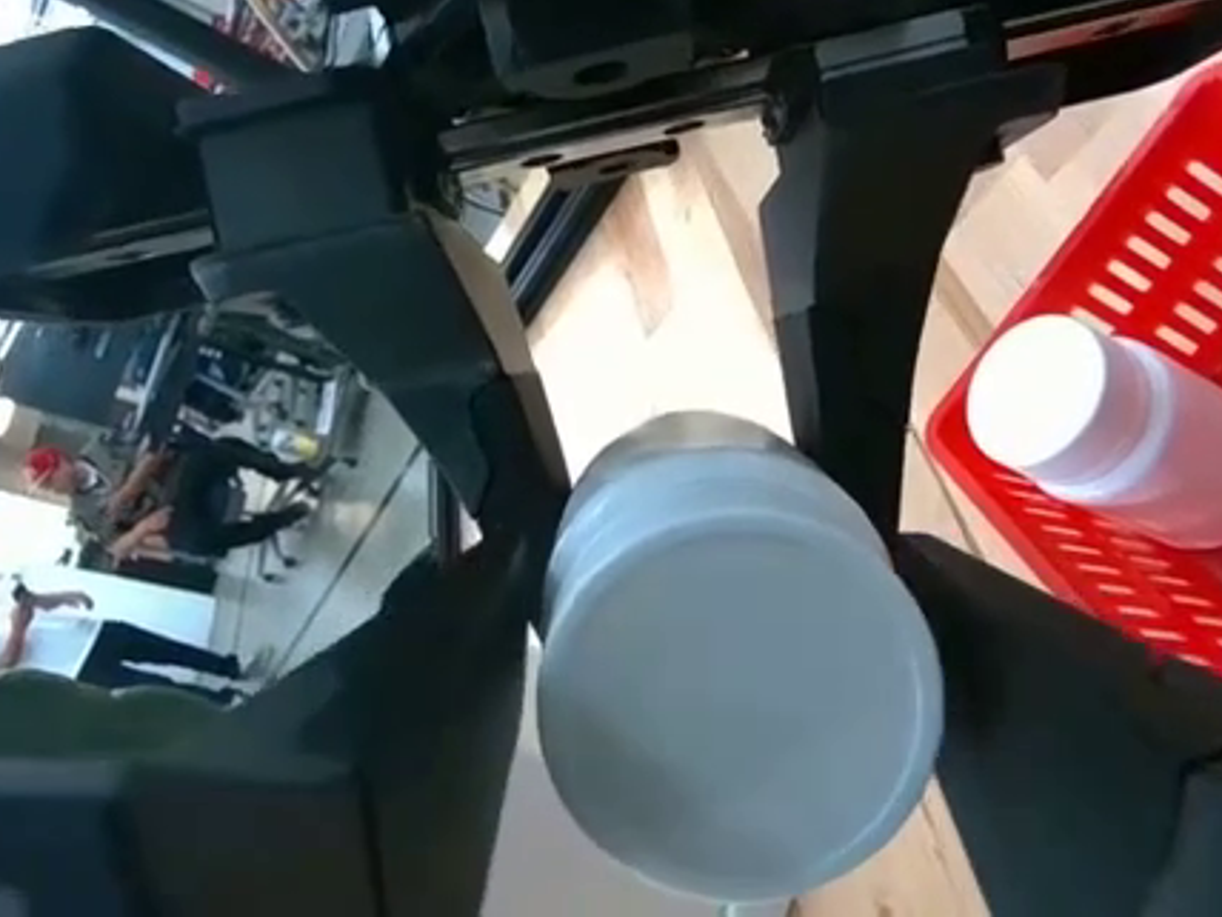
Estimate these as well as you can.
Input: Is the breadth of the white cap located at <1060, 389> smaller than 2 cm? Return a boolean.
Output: False
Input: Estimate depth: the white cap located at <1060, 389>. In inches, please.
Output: 8
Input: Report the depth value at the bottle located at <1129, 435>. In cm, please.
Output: 20
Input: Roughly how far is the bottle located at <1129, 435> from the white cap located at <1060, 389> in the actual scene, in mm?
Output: 17
